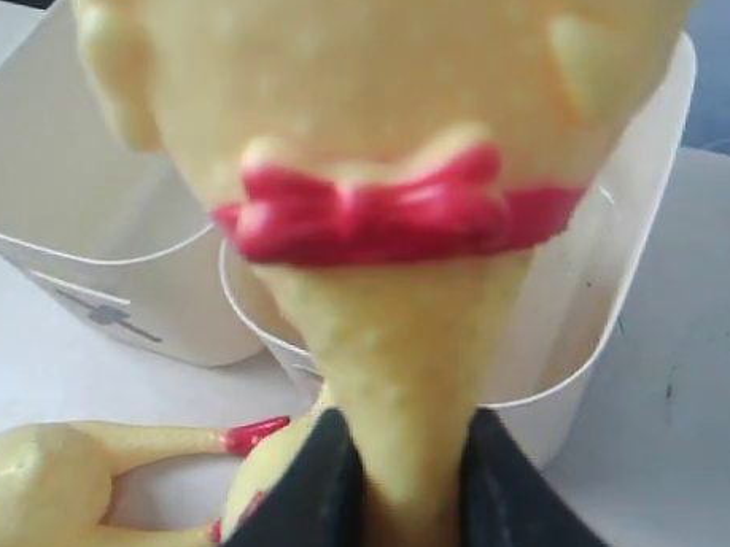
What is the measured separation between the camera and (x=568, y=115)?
0.08 m

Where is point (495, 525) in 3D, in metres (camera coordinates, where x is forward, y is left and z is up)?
(0.083, -0.014, -0.026)

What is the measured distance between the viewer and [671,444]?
16.49 inches

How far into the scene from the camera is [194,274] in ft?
1.25

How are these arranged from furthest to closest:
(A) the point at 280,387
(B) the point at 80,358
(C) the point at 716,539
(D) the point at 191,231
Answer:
(D) the point at 191,231 → (B) the point at 80,358 → (A) the point at 280,387 → (C) the point at 716,539

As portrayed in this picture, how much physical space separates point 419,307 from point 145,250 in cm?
48.3

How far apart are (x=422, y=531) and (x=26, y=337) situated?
1.590 feet

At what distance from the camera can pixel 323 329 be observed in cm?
9.0

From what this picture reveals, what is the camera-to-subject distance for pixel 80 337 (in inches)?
20.50

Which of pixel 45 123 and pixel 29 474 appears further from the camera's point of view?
pixel 45 123

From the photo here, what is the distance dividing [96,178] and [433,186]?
0.49 meters

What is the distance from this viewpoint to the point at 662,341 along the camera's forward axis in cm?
45.0

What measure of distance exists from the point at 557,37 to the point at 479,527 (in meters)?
0.05

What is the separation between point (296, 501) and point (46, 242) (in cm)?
45.8

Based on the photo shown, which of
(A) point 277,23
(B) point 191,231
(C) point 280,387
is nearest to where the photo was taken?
(A) point 277,23

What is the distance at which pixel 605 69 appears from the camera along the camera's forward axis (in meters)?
0.08

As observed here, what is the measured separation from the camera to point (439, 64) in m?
0.08

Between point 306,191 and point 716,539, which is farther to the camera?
point 716,539

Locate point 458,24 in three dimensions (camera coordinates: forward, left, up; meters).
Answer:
(0.074, -0.009, 0.024)

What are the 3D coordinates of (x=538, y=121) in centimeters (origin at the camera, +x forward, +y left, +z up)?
(7.9, -1.8, 1.6)

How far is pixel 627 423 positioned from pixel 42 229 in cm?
36.6

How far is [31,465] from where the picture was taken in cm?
39.5

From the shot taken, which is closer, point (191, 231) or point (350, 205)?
point (350, 205)
